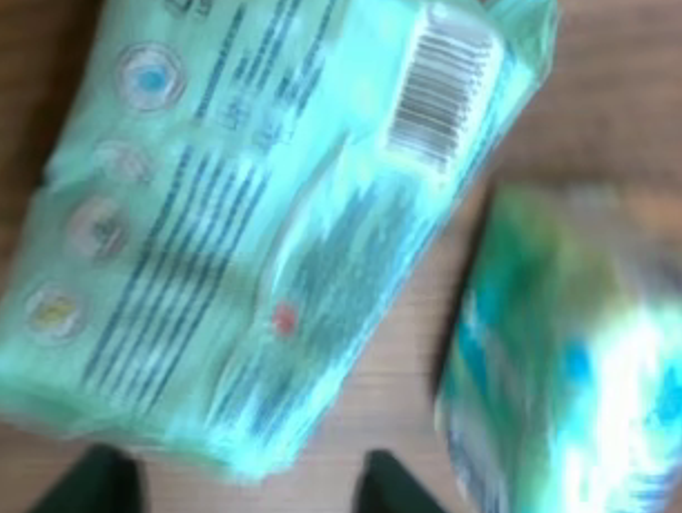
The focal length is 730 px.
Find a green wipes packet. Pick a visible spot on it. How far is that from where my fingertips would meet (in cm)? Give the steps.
Where the fingertips would meet: at (231, 483), depth ≈ 9.5 cm
Green wipes packet: at (308, 81), depth ≈ 12.6 cm
Ahead = object depth - fingertip depth = 12.6 - 9.5 = 3.1 cm
Right of the fingertips ≈ 1.3 cm
Down from the fingertips ≈ -5.9 cm
Distance = √(ahead² + right² + down²) = √(3.1² + 1.3² + (-5.9)²) = 6.8 cm
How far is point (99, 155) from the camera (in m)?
0.137
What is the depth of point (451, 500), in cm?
21.3
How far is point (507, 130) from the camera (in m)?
0.155
